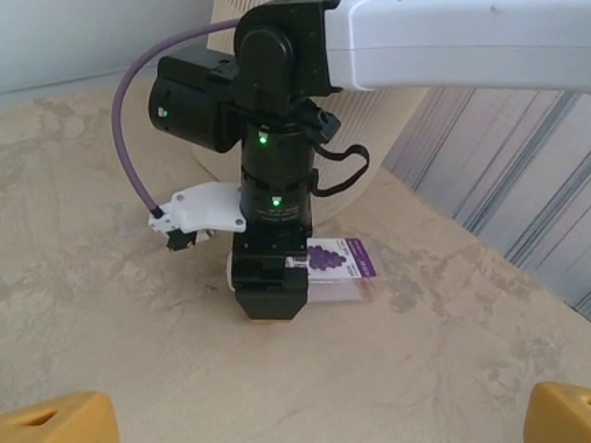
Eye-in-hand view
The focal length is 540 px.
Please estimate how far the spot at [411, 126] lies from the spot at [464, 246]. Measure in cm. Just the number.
21
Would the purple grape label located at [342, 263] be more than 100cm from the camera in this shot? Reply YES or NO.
NO
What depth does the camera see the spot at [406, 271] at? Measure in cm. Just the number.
62
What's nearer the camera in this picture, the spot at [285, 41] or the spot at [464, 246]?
spot at [285, 41]
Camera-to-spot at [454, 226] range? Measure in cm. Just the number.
72
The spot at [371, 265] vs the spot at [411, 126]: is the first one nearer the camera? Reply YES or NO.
YES
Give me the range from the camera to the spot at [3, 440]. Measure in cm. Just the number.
7
